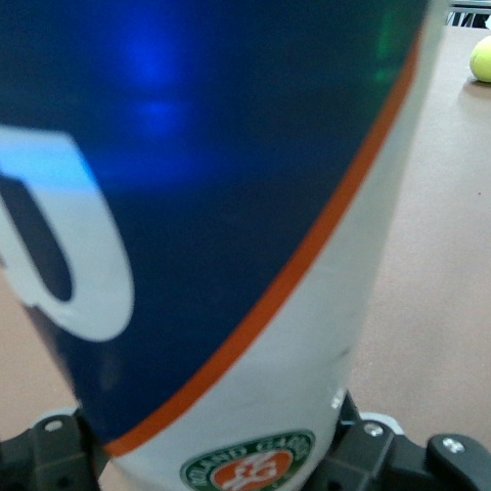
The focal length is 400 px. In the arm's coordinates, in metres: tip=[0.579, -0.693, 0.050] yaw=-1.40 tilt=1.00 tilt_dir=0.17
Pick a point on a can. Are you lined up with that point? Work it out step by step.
Can: at (227, 236)
Spot straight below the gripper: (232, 460)
Offset right in the picture ≈ 0.009 m
Offset up in the picture ≈ -0.053 m, ignoring height (the point only appears above the landing spot because of the viewpoint)
Picture right, in the arm's axes = (cos(yaw), sin(yaw)) = (cos(-1.40), sin(-1.40)) = (0.170, -0.985)
Picture up, in the arm's axes = (-sin(yaw), cos(yaw)) = (0.985, 0.170)
Move = offset right × picture right + offset up × picture up = 0.009 × (0.170, -0.985) + (-0.053) × (0.985, 0.170) = (-0.051, -0.018) m
Target = tip + move = (0.579, -0.693) + (-0.051, -0.018) = (0.528, -0.711) m
Length of the move = √((-0.051)² + (-0.018)²) = 0.054 m
Lined up (within 0.02 m)? 0.054 ≥ 0.02, so no
